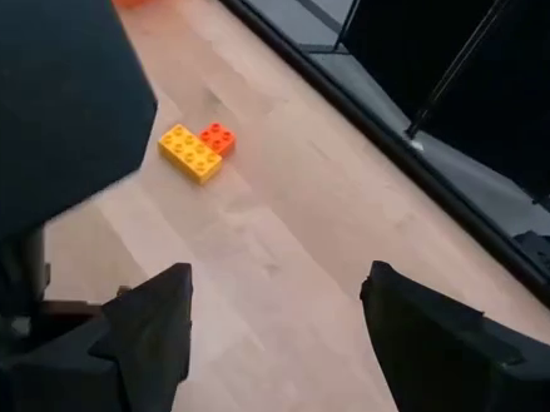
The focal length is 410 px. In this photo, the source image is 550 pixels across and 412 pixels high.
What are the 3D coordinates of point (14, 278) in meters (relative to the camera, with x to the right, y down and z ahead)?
(-0.100, 0.028, 0.147)

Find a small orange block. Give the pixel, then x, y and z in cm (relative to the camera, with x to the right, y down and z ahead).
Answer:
(219, 139), at (-6.0, -7.1, 43.2)

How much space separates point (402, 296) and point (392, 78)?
1.71 metres

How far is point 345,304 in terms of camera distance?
0.39m

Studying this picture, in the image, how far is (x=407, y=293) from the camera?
0.285ft

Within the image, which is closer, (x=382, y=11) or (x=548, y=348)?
(x=548, y=348)

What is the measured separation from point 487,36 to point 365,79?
0.56 metres

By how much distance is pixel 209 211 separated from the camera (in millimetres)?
410

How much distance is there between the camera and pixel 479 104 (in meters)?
1.43

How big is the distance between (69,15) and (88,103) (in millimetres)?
17

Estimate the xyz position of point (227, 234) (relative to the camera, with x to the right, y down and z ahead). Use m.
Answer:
(-0.048, 0.028, 0.401)

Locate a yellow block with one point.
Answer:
[189,153]

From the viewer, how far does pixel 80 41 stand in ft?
0.26

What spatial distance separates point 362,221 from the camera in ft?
1.43

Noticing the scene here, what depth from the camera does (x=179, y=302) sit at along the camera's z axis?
0.08 meters

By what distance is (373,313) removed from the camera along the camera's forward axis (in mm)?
100

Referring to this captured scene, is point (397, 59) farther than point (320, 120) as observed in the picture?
Yes

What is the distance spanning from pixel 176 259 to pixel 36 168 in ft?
1.01

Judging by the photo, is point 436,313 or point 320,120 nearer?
point 436,313
